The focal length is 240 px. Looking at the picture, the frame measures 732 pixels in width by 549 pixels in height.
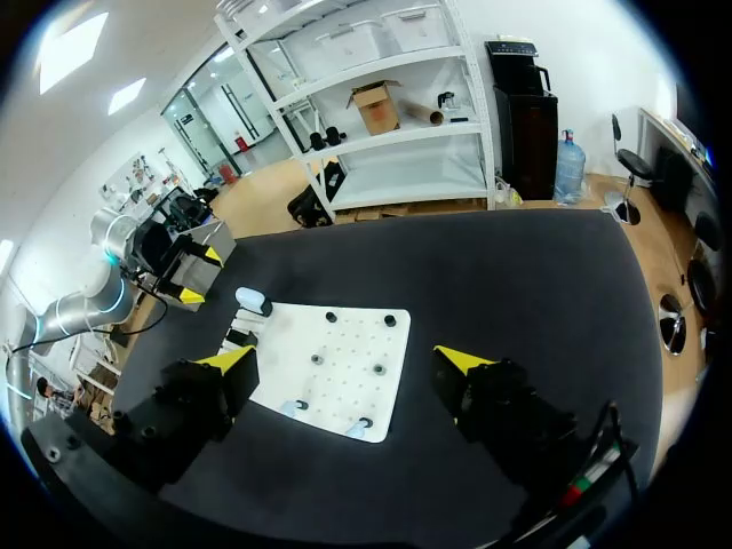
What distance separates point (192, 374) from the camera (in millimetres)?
62

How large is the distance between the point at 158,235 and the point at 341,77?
3.677 feet

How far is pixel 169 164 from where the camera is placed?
3.19 meters

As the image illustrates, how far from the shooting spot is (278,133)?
11.161ft

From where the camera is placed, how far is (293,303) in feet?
1.22

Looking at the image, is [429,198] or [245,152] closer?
[429,198]

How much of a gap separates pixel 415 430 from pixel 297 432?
136mm

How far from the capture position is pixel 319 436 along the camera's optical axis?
0.22 m

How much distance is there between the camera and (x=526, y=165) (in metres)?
1.05

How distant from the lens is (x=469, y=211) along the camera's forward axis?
1353mm

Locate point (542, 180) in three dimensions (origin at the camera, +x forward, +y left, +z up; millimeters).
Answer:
(1054, -1153, 524)

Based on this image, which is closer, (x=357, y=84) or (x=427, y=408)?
(x=427, y=408)

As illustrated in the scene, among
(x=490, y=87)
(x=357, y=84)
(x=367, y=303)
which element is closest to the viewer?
(x=367, y=303)

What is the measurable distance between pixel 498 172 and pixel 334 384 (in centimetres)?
175.7

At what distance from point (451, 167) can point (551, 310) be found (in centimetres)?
150.8

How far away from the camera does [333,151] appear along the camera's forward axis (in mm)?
1318

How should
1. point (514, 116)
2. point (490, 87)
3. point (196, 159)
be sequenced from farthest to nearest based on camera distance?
point (196, 159) > point (490, 87) > point (514, 116)

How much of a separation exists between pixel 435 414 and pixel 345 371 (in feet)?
0.37

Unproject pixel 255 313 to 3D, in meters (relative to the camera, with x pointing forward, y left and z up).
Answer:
(0.378, 0.161, -0.079)

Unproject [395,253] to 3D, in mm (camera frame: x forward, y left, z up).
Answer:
(362, -65, 20)

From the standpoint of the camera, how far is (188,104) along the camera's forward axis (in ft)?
9.41

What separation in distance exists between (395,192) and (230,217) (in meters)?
2.31

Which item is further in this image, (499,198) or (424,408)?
(499,198)
